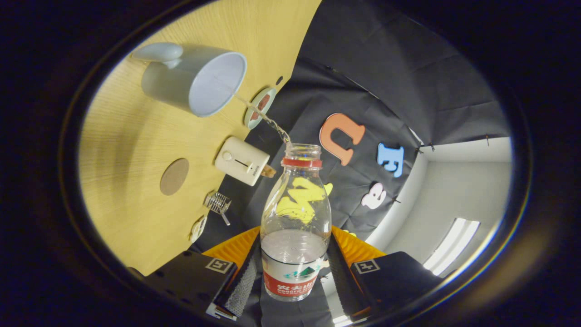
How much distance separates the camera from the spot at (416, 219)?
1521 mm
How much distance separates the camera from the spot at (383, 229)?
1472 mm
How much distance separates the camera from the spot at (258, 94)?
469 mm
How much distance separates the camera from the spot at (288, 260)?
95 mm
How much distance separates the camera from the spot at (208, 106)?
111 mm
How much distance separates the camera from the spot at (232, 178)?
784 mm
Where along the depth axis is the spot at (322, 121), counting from the camera?
868 mm
